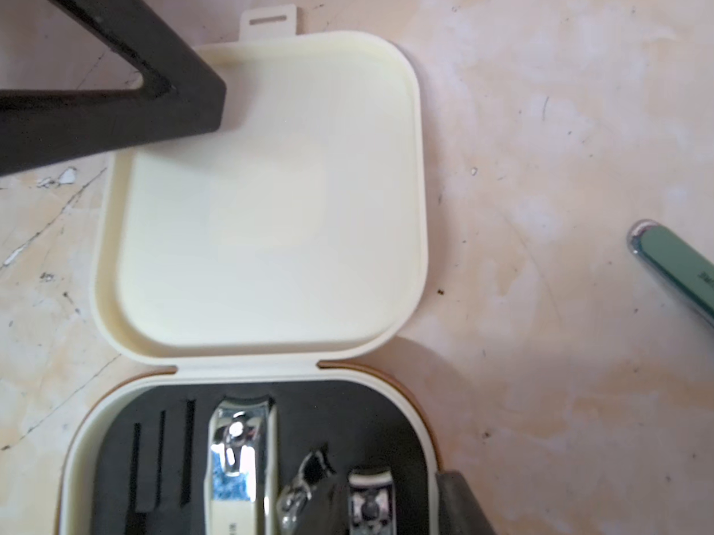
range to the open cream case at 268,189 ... 14.3 cm
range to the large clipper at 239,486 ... 10.8 cm
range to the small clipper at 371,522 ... 10.2 cm
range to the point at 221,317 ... 13.2 cm
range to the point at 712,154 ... 12.6 cm
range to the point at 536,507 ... 11.1 cm
